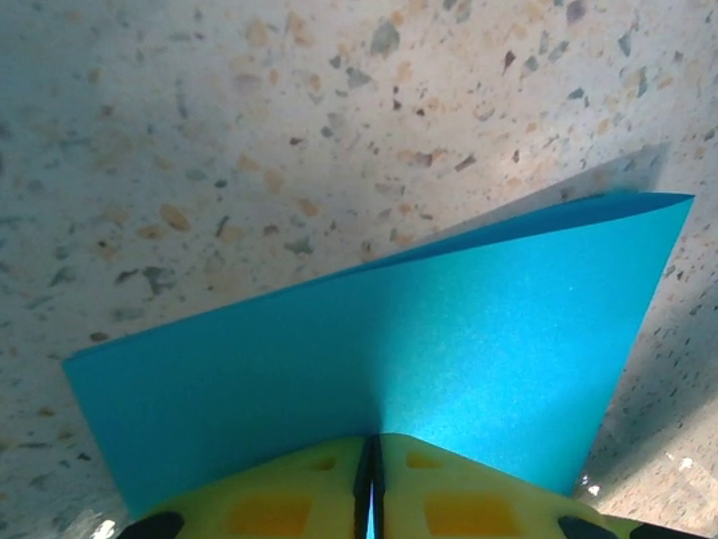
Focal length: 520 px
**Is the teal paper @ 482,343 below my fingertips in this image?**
Nope

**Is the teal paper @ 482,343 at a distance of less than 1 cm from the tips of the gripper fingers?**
Nope

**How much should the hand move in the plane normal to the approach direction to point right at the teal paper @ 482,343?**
1.9 cm to the right / 2.1 cm up

